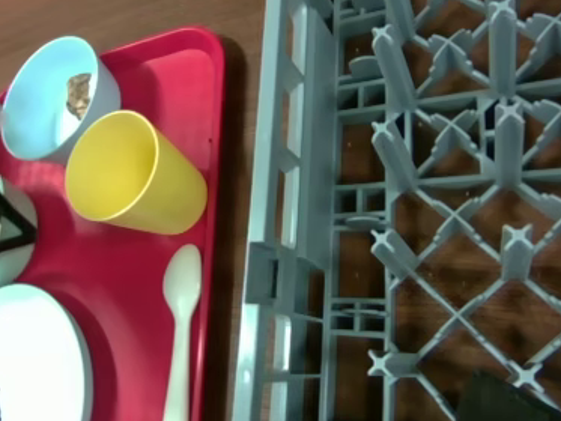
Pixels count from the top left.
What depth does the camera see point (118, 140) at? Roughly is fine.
33 cm or so.

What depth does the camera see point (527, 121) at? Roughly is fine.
29 cm or so.

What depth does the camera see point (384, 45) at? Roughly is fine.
25 cm or so.

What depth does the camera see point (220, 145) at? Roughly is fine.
36 cm or so.

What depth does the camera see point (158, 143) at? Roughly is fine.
30 cm or so.

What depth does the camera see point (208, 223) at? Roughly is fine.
35 cm or so.

